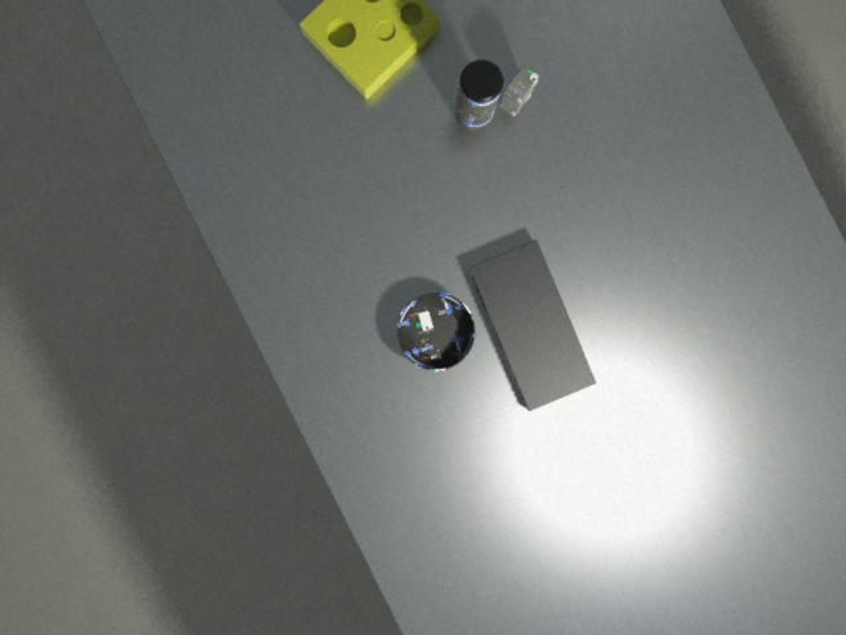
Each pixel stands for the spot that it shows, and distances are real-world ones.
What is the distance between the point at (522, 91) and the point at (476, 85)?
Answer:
around 81 millimeters
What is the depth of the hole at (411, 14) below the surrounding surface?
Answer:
around 15 millimeters
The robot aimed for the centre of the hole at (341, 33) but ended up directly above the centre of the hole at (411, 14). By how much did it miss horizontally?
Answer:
around 98 millimeters
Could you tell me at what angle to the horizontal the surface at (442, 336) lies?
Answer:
around 0°
